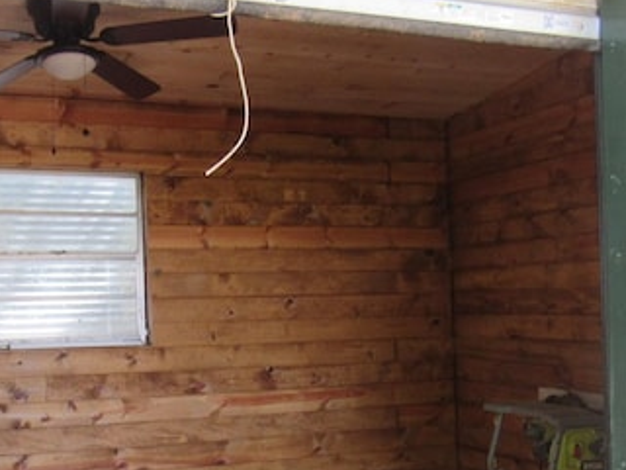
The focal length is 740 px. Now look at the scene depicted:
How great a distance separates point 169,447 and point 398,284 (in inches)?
69.4

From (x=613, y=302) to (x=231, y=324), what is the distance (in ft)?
9.18

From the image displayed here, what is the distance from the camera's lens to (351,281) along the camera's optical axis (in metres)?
4.62

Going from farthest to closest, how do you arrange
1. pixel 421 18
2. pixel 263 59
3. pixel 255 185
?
pixel 255 185, pixel 263 59, pixel 421 18

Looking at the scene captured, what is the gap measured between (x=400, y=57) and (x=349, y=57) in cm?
26

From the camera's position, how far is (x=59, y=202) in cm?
397

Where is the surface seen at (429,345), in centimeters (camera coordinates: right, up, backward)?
(74, -72, -480)

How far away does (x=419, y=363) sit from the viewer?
15.6 ft

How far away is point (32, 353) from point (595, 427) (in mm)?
2742

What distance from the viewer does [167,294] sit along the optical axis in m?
4.11

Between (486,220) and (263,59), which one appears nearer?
(263,59)

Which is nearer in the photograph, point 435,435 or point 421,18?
point 421,18

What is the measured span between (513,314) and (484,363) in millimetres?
400

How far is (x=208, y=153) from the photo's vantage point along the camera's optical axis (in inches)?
170

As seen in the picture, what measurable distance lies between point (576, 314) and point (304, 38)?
1.97 meters

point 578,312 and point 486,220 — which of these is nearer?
point 578,312

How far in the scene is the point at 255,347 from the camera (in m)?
4.30

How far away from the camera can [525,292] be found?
433 centimetres

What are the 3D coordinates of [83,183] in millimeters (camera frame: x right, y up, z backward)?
(-1275, 286, -4040)

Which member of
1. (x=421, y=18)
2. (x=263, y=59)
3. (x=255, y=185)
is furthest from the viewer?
(x=255, y=185)

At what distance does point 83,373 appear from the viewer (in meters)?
3.88

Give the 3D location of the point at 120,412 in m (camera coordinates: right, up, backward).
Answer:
(-1.06, -0.98, -3.92)

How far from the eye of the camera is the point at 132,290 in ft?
13.4
